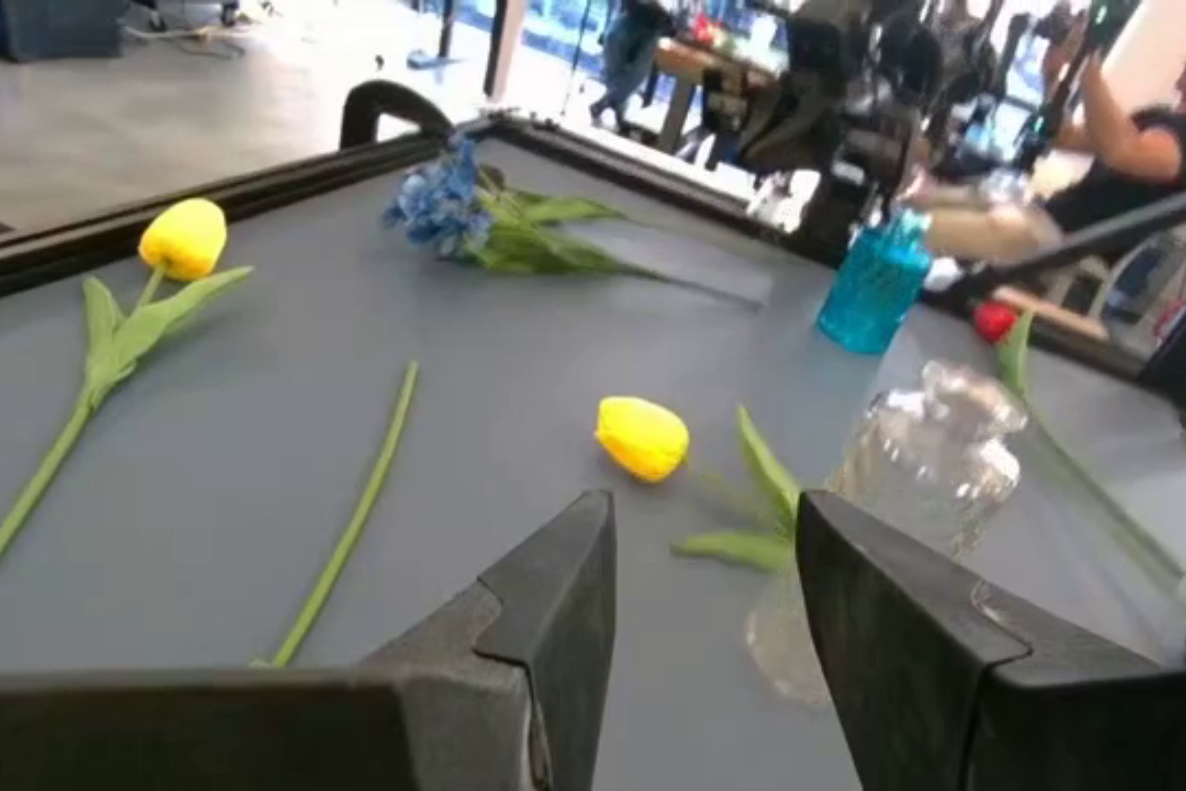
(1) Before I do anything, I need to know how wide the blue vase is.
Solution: Approximately 5.9 centimetres
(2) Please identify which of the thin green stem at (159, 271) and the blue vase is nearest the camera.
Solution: The thin green stem
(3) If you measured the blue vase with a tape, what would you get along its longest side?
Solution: Approximately 11.6 centimetres
